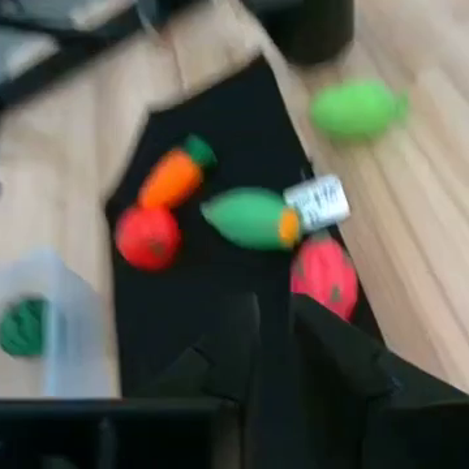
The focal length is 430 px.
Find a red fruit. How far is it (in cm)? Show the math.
Position in the image: (146, 235)
Edge pixels: (115, 237), (180, 240)
Apparent span = √((180 - 115)² + (240 - 237)²) = 65 px
True span ≈ 6.0 cm
Depth = focal length · true span / apparent span = 430 · 6.0 / 65 = 39.7 cm
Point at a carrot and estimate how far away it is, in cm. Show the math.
Position in the image: (176, 176)
Edge pixels: (160, 160), (191, 192)
Apparent span = √((191 - 160)² + (192 - 160)²) = 45 px
True span ≈ 4.6 cm
Depth = focal length · true span / apparent span = 430 · 4.6 / 45 = 44.0 cm
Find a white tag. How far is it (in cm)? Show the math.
Position in the image: (317, 199)
Edge pixels: (309, 182), (325, 226)
Apparent span = √((325 - 309)² + (226 - 182)²) = 47 px
True span ≈ 4.2 cm
Depth = focal length · true span / apparent span = 430 · 4.2 / 47 = 38.4 cm
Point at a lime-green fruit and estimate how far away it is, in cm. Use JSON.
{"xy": [355, 108], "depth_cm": 36.3}
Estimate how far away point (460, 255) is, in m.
0.311
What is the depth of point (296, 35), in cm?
41.4
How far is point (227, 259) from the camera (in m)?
0.385
